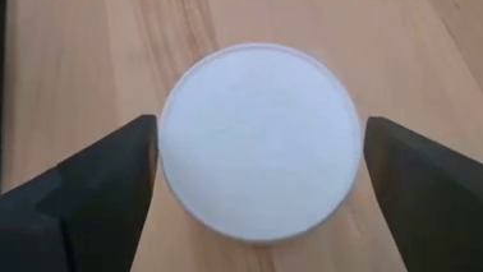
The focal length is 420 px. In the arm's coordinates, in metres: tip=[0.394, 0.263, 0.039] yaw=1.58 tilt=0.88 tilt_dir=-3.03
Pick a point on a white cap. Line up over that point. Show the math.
White cap: at (262, 151)
Spot straight below the gripper: (266, 145)
Offset right in the picture ≈ -0.001 m
Offset up in the picture ≈ -0.003 m
Picture right, in the arm's axes = (cos(yaw), sin(yaw)) = (cos(1.58), sin(1.58)) = (-0.009, 1.000)
Picture up, in the arm's axes = (-sin(yaw), cos(yaw)) = (-1.000, -0.009)
Move = offset right × picture right + offset up × picture up = -0.001 × (-0.009, 1.000) + (-0.003) × (-1.000, -0.009) = (0.003, -0.001) m
Goal = tip + move = (0.394, 0.263) + (0.003, -0.001) = (0.397, 0.262) m
Distance to move = √(0.003² + (-0.001)²) = 0.003 m
Lined up before the move (within 0.02 m)? 0.003 < 0.02, so yes
